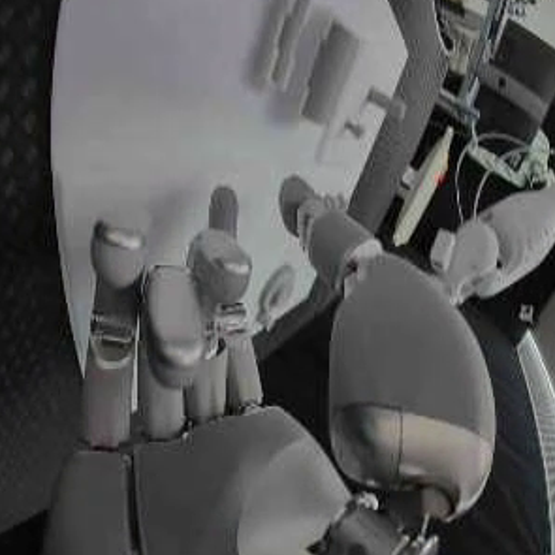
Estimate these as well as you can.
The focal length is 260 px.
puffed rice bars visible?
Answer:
No
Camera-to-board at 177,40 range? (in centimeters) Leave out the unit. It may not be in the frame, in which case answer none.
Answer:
9.6
